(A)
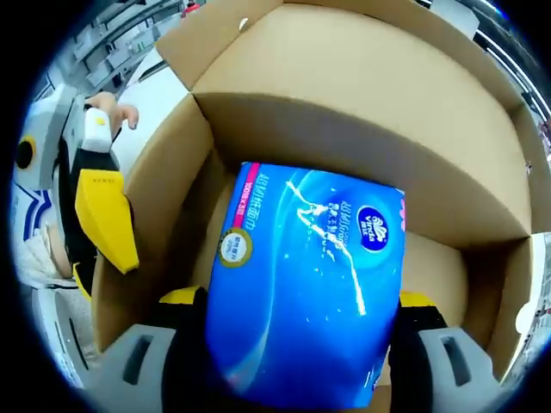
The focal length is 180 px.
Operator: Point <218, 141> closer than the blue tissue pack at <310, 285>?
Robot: nope
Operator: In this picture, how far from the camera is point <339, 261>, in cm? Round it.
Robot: 7
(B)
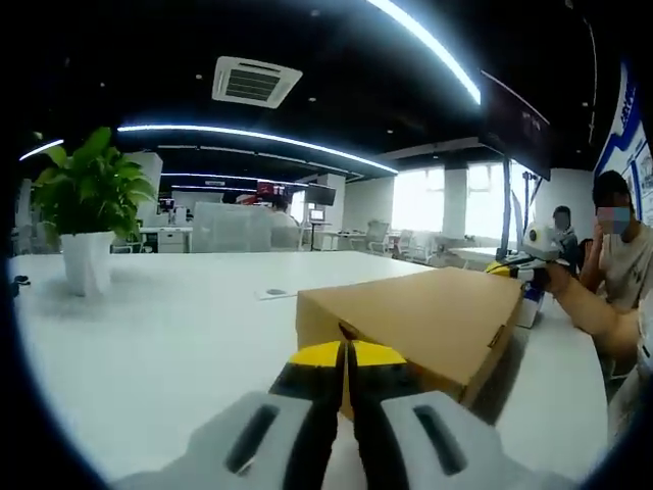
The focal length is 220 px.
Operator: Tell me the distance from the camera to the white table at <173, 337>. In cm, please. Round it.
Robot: 21
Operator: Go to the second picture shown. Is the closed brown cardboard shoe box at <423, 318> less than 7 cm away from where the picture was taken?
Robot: nope
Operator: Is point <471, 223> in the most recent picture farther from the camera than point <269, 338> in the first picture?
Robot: yep
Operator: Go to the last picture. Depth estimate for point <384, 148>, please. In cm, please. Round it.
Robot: 432
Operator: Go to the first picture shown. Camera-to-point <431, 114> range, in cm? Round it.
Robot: 6
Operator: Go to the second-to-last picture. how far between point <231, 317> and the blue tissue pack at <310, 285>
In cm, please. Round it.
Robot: 4
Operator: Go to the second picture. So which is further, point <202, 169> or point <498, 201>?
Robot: point <202, 169>
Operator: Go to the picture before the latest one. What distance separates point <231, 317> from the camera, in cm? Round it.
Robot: 6
